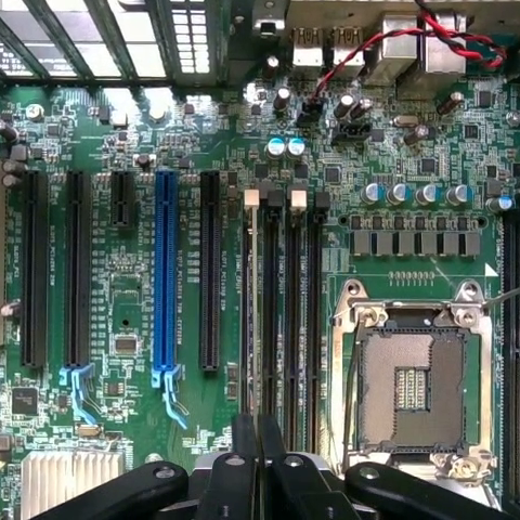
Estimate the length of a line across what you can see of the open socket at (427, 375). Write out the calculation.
Real size: about 7.6 cm
Opposite edges: (332, 375), (491, 375)
Size in the image = 491 - 332 = 159 px
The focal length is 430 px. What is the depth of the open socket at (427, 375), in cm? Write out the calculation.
Distance = focal length * real size / size in the image = 430 * 7.6 / 159 = 20.6 cm
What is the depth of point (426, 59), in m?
0.173
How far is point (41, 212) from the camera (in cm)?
19.9
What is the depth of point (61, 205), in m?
0.202
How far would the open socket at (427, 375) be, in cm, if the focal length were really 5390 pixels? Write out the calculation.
Distance = focal length * real size / size in the image = 5390 * 7.6 / 159 = 257.6 cm
